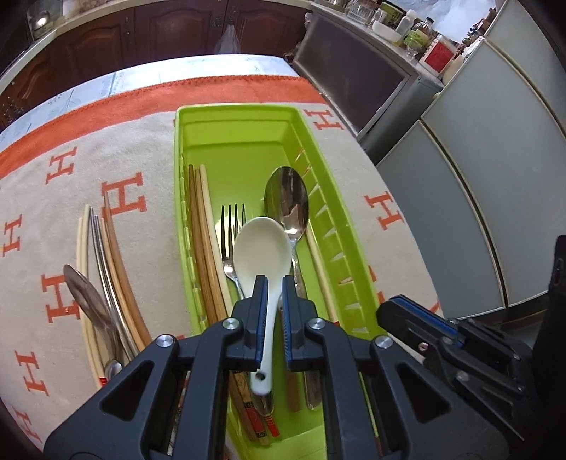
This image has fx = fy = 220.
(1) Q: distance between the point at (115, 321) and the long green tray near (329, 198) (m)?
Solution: ~0.195 m
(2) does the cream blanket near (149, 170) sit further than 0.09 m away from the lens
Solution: yes
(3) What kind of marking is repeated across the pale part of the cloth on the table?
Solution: Orange-red H-like shapes
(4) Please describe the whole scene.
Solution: A black gripper reaches over a green tray holding chopsticks, a fork and spoons. The tray sits on a patterned cloth, with more utensils lying to its left. Dark wooden cabinets and a counter crowded with jars and containers are in the background.
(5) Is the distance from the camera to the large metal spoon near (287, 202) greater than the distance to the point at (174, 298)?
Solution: yes
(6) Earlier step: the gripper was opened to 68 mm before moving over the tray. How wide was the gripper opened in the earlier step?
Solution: 68 mm
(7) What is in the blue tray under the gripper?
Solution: The tray is green; it holds utensils.
